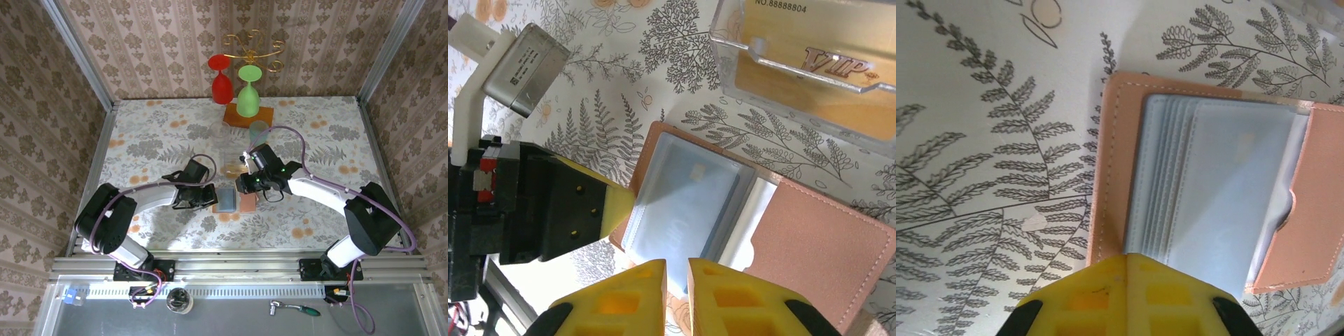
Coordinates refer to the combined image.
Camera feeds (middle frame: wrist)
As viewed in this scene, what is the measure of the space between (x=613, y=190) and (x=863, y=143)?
0.143 m

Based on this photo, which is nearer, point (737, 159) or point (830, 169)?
point (830, 169)

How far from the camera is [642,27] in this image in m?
0.217

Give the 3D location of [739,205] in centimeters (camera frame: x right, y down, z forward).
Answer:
(3.9, 2.3, 16.4)

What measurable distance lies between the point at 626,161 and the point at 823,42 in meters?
0.155

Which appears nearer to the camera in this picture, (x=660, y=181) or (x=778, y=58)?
(x=778, y=58)

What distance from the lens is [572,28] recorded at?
0.848 feet

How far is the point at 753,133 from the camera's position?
17.2cm

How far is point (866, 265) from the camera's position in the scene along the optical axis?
0.131 meters

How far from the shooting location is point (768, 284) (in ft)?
0.233

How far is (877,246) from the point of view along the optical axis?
0.129m

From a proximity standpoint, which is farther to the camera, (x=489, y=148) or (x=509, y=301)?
(x=509, y=301)

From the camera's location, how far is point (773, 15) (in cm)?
12.7

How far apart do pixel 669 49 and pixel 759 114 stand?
86 millimetres

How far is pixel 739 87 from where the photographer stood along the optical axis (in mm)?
174

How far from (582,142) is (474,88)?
0.125 m

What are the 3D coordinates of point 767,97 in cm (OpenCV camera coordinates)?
(5.6, -4.3, 16.4)
